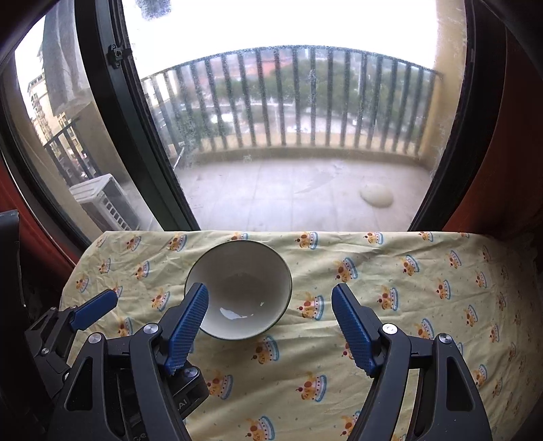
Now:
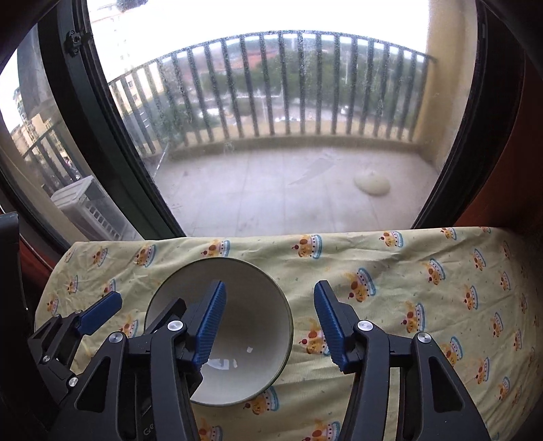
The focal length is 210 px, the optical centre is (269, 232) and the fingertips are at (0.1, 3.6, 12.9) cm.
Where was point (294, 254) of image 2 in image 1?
[296, 245]
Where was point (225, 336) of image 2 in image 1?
[237, 298]
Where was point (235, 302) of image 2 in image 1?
[249, 275]
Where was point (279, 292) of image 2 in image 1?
[287, 269]
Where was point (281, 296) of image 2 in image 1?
[287, 272]
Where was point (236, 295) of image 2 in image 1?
[251, 270]
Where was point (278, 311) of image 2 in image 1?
[282, 283]
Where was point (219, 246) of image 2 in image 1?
[239, 237]
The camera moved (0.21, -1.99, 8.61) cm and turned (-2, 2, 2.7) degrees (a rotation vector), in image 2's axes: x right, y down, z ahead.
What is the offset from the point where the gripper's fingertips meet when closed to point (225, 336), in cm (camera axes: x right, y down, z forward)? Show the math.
Match in image 1: (237, 298)
Lens distortion: too large to triangulate
Depth by eye ~ 18.4 cm
Right of the camera ~ -4.4 cm
Down from the camera ~ 10.1 cm
Offset = (right, down, depth) - fingertips = (-4.4, 10.1, 18.4) - (0.1, 3.6, 12.9) = (-4.5, 6.5, 5.5) cm
Would closing now pinch that exact spot? no
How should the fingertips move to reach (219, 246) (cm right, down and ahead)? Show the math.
Match in image 1: (239, 237)
Lens distortion: small
Without the rotation = (239, 237) rotated by (2, -2, -2.7) degrees = (232, 231)
Disparity in y = 231 - 246 = -15 px
Pixels from centre = 231 - 232 = -1 px
Depth = (focal length * move down - pixels from centre * move ahead) / disparity = (210 * (-1.99) - (-1) * 8.61) / (-15) = (-417.9 - (-8.61)) / (-15) = -409.29 / (-15) = 27.3 cm
Right of the camera ~ -6.7 cm
Down from the camera ~ 1.8 cm
Offset = (right, down, depth) - fingertips = (-6.7, 1.8, 27.3) - (0.1, 3.6, 12.9) = (-6.8, -1.8, 14.4) cm
Would closing now pinch that exact spot? no
